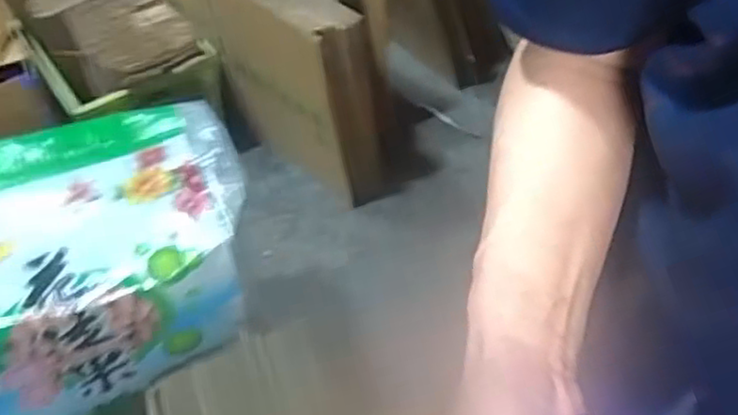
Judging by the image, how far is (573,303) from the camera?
12.75 inches

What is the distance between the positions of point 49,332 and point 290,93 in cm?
79.5

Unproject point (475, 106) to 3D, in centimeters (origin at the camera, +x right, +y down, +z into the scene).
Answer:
(27.5, -26.2, 169.3)

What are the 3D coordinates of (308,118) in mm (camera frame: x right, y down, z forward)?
(-136, -205, 1495)

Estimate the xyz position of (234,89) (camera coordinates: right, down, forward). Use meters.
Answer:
(-0.322, -0.284, 1.582)

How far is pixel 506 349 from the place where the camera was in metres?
0.296

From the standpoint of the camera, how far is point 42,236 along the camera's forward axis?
0.883m

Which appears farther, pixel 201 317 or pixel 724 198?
pixel 201 317

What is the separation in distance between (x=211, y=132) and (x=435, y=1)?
2.647 ft

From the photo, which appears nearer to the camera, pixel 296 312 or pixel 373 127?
pixel 296 312

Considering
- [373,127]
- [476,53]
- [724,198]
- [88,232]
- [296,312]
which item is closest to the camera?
[724,198]

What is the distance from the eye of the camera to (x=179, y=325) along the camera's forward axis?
3.144ft

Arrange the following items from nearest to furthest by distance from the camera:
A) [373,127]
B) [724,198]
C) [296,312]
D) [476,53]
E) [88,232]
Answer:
1. [724,198]
2. [88,232]
3. [296,312]
4. [373,127]
5. [476,53]

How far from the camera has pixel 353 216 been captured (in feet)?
5.129

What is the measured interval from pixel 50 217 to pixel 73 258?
3.28 inches

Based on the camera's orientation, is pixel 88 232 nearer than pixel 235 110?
Yes

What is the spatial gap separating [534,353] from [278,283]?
1168 mm

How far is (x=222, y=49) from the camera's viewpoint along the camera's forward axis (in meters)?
1.506

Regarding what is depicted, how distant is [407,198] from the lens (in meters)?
1.583

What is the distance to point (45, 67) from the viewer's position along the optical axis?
1.418 m

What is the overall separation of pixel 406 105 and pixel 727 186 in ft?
5.002

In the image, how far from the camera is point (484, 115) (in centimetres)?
168.7

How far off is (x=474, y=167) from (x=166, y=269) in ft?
2.994
